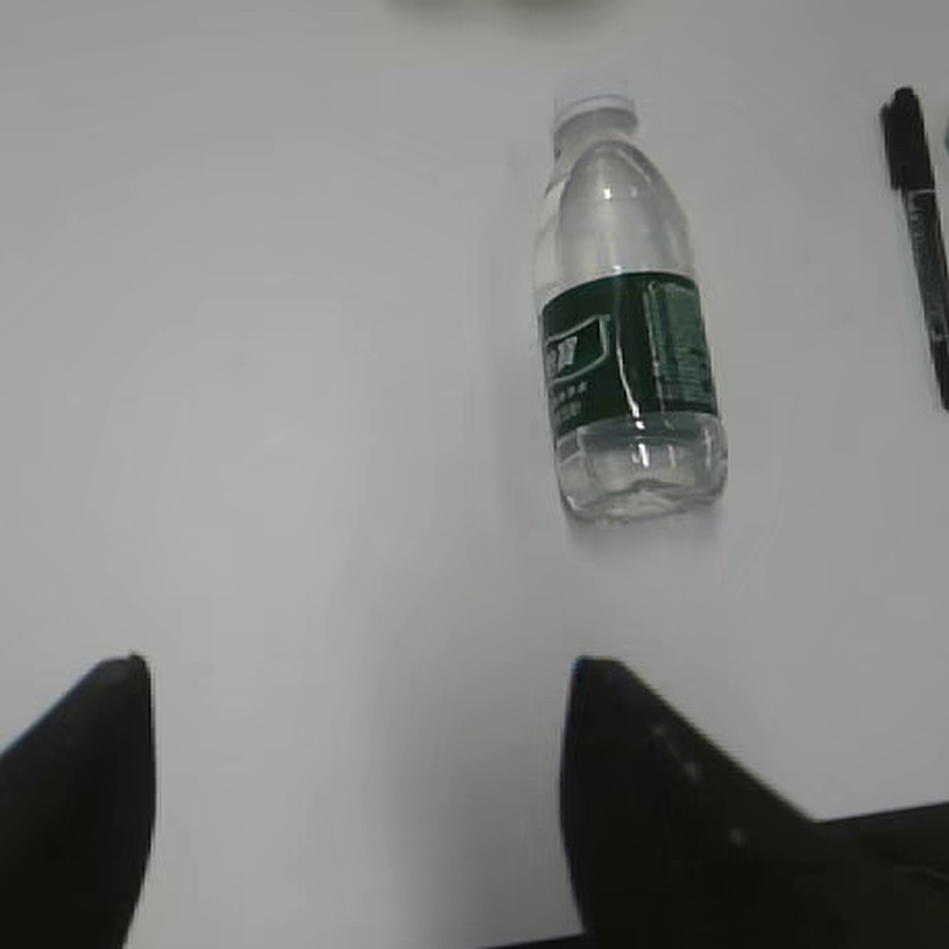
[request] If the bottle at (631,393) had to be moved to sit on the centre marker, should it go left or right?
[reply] Left
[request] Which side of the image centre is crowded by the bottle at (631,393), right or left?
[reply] Right
